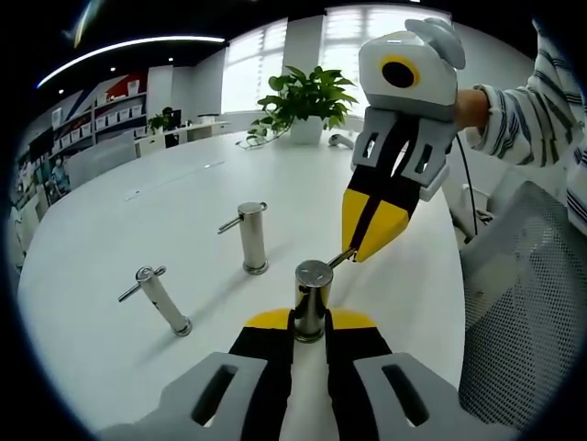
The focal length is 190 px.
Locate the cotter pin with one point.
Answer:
[339,260]

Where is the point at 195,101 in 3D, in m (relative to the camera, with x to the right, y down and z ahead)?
(-2.634, -2.931, 3.365)

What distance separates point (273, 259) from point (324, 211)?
0.124m

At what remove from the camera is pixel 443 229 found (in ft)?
0.904

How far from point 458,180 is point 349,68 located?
1.880 meters

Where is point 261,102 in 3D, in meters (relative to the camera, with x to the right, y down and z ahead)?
(-0.182, -0.497, 0.662)

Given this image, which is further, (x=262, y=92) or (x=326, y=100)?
(x=262, y=92)

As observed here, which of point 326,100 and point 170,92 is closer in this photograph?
point 326,100

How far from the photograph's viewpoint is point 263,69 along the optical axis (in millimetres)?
2413

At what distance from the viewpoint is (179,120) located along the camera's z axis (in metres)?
2.417

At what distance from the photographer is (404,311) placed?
0.479ft

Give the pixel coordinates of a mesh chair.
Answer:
[523,303]

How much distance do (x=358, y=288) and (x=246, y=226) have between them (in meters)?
0.114

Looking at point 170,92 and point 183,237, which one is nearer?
point 183,237

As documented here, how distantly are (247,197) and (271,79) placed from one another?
2.204ft

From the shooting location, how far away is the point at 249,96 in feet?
9.152

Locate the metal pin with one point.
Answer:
(312,296)

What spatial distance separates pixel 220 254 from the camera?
7.61 inches

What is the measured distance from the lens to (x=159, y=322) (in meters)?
0.111

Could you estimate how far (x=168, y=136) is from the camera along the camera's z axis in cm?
253.3
